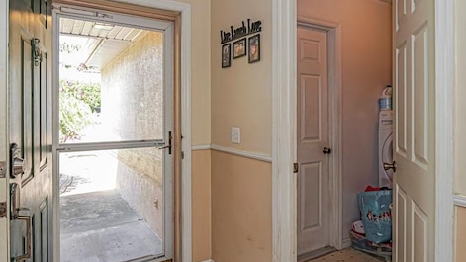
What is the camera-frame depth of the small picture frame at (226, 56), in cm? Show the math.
Edge pixels: (226, 44), (226, 68)
Real size parallel to the image plane ≈ 18.2 cm
Size in pixels = 68 − 44 = 24 px
Focal length ≈ 320 px
Distance from the camera = focal length × real size / size in pixels = 320 × 18.2 / 24 = 242.7 cm
